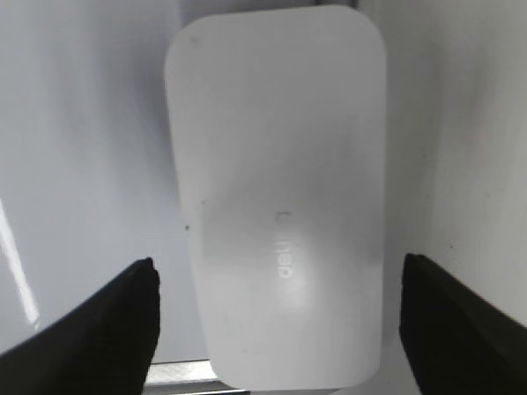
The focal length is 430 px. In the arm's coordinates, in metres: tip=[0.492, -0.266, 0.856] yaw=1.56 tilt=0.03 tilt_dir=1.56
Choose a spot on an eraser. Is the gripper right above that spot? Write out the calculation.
Eraser: pixel (278, 176)
Where the gripper would land: (276, 249)
Offset right in the image: about 0.001 m
Offset up in the image: about 0.024 m
Image right, in the arm's axes = (cos(yaw), sin(yaw)) = (cos(1.56), sin(1.56)) = (0.011, 1.000)
Image up, in the arm's axes = (-sin(yaw), cos(yaw)) = (-1.000, 0.011)
Move = offset right * image right + offset up * image up = 0.001 * (0.011, 1.000) + 0.024 * (-1.000, 0.011) = (-0.024, 0.001) m
Goal = tip + move = (0.492, -0.266) + (-0.024, 0.001) = (0.468, -0.265) m
Distance to move = sqrt((-0.024)^2 + 0.001^2) = 0.024 m
Lined up (within 0.02 m)? 0.024 >= 0.02, so no
